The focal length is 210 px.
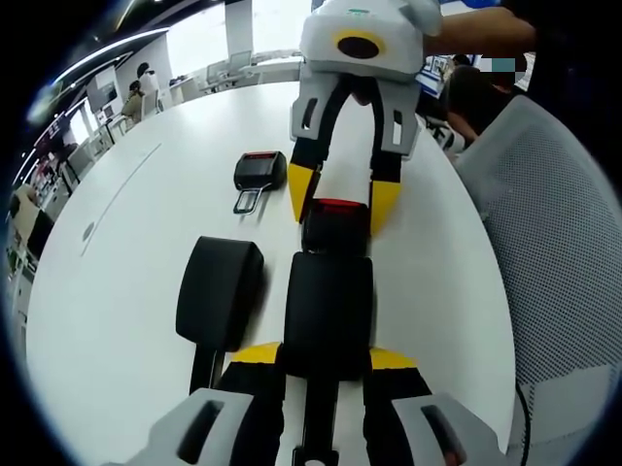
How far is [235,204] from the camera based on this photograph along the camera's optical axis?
0.591 ft

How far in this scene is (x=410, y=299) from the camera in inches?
5.67

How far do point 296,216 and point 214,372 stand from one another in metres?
0.140

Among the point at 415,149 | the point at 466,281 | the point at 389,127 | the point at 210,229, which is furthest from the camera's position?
the point at 415,149

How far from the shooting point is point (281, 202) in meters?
0.194

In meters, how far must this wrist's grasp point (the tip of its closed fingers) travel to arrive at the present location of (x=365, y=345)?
0.026

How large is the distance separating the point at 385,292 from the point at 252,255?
100 mm

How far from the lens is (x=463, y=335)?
0.412ft

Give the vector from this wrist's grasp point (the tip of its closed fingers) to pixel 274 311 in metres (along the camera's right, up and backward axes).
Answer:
(-0.036, 0.014, -0.023)

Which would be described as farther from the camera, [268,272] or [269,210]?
[269,210]

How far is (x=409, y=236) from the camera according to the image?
0.576 ft

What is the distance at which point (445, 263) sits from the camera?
0.527ft

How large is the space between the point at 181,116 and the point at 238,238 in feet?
1.882

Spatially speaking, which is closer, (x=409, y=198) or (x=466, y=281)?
(x=466, y=281)

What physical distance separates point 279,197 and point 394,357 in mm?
171

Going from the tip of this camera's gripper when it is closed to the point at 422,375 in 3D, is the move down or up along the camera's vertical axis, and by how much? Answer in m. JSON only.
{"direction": "down", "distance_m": 0.031}

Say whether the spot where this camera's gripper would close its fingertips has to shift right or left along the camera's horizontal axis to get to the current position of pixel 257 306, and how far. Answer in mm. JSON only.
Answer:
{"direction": "left", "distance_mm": 49}

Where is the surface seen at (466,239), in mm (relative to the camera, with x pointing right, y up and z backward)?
(151, 9, -176)

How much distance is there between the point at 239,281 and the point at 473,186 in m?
0.311

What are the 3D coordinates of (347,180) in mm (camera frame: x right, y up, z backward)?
(29, 74, -215)

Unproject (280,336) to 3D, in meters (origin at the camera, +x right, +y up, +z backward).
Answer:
(-0.027, -0.060, -0.129)

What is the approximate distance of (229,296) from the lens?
0.375 ft

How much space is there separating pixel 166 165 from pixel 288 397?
0.359 metres

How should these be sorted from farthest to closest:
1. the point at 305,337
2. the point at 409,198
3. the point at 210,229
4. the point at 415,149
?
the point at 415,149
the point at 409,198
the point at 210,229
the point at 305,337

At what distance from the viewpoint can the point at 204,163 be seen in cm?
24.0

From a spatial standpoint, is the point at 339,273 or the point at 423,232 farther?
the point at 423,232

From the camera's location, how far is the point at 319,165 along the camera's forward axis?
0.157 m
